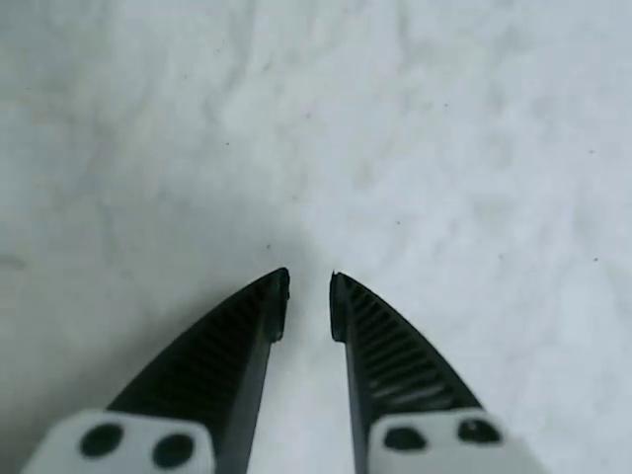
The spot at (403, 78) or the spot at (243, 324), farther from camera?
Answer:
the spot at (403, 78)
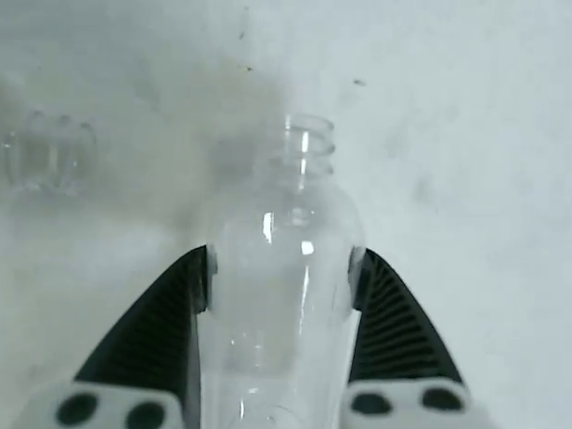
The spot at (138, 333) or the spot at (513, 25), farther from camera?
Answer:
the spot at (513, 25)
